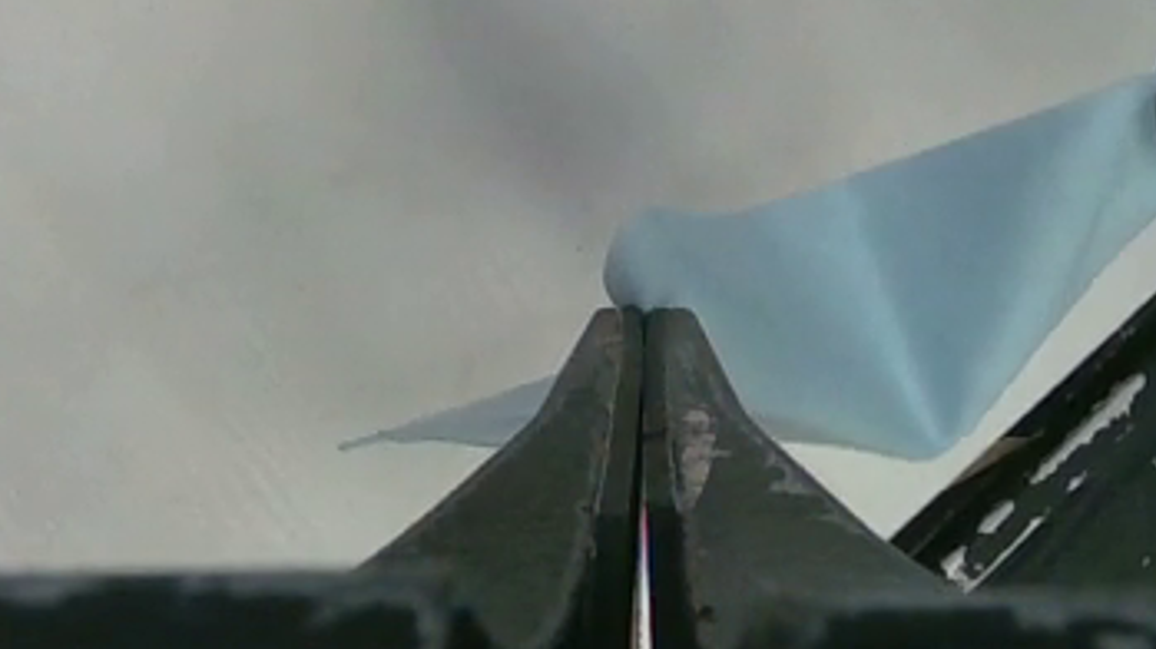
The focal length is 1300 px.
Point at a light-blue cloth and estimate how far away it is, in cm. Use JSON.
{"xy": [876, 306], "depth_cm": 18.4}
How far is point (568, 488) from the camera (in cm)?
9.1
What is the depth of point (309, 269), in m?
0.296
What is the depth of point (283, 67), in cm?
30.4
